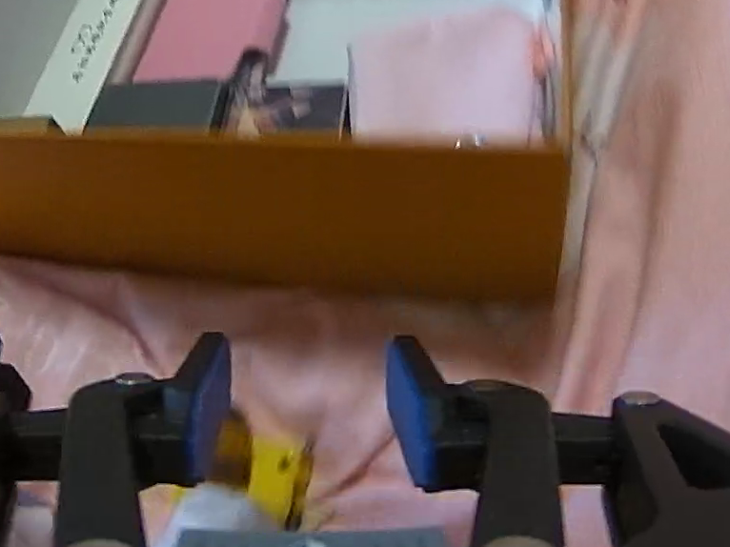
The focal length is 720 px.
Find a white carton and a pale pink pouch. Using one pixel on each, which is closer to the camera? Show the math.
White carton: at (110, 46), depth ≈ 38.6 cm
Pale pink pouch: at (443, 79), depth ≈ 30.2 cm
Compare the depths: 30.2 < 38.6
Closer to the camera: pale pink pouch
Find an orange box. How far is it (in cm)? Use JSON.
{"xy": [248, 208], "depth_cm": 25.5}
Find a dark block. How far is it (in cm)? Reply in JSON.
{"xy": [152, 108], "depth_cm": 34.5}
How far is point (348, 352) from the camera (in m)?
0.288
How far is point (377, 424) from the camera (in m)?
0.267
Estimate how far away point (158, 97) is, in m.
0.348
